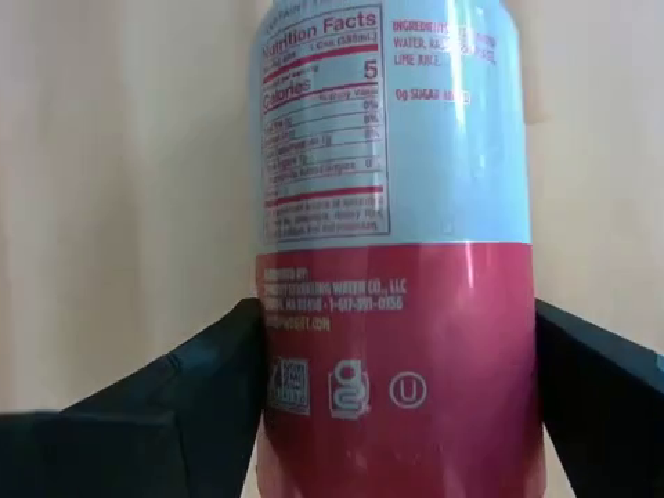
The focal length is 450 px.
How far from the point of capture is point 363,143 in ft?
0.261

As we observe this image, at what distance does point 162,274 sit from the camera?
146mm

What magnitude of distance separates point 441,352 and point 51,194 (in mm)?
136

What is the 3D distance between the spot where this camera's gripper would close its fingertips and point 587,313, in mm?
70

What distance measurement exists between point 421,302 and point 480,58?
48 millimetres

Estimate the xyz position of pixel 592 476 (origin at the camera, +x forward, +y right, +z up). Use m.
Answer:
(0.075, 0.046, -0.040)

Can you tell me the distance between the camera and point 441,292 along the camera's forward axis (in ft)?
0.252

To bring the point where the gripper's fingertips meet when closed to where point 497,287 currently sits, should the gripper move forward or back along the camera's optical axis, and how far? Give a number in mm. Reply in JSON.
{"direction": "back", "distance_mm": 28}

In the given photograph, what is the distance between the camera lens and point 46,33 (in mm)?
154

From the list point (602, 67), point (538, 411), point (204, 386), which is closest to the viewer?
point (204, 386)

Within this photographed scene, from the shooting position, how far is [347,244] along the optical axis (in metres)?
0.079

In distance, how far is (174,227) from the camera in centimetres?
14.7

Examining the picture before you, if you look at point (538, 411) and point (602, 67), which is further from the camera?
point (602, 67)

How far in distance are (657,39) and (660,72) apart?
12mm

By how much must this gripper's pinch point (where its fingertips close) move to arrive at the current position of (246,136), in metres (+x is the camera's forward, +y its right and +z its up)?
(0.040, -0.045, 0.055)

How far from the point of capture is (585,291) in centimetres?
13.9

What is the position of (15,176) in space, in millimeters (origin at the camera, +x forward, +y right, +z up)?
(151, -101, 23)

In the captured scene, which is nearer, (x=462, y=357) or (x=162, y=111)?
(x=462, y=357)

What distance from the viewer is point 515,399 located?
0.081 metres

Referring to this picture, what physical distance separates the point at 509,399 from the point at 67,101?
0.158m

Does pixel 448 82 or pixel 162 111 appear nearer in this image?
pixel 448 82

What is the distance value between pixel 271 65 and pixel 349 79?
20 mm

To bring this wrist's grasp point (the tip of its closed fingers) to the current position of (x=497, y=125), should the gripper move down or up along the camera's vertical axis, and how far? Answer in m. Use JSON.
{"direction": "up", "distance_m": 0.042}

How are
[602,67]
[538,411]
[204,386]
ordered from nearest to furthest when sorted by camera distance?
[204,386], [538,411], [602,67]

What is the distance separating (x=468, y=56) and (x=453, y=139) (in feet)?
0.055

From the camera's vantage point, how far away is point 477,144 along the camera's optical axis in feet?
0.267

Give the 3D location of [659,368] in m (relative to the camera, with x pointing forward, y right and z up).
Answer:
(0.067, 0.052, -0.019)
